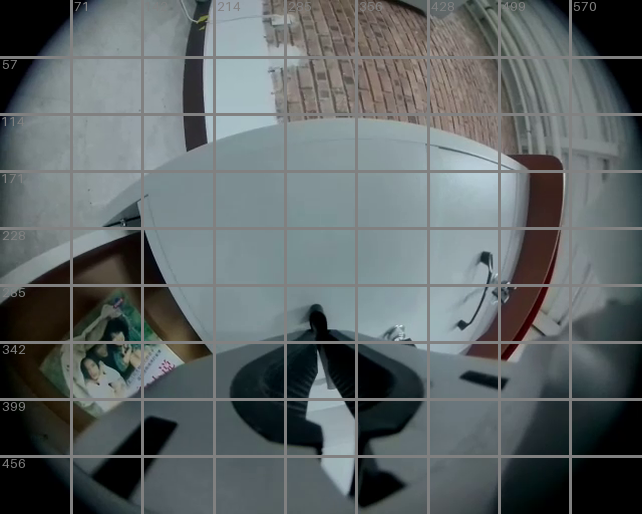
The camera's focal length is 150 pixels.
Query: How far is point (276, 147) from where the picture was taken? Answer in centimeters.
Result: 7 centimeters
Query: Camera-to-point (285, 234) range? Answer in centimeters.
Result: 8 centimeters
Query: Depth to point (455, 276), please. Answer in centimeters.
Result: 12 centimeters
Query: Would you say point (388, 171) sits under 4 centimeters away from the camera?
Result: No
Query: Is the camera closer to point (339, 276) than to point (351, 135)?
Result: No
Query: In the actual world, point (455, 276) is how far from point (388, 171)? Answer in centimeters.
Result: 12 centimeters
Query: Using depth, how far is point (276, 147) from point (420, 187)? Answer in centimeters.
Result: 9 centimeters
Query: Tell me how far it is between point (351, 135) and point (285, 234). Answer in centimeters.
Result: 7 centimeters
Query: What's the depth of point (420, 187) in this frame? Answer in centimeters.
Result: 8 centimeters
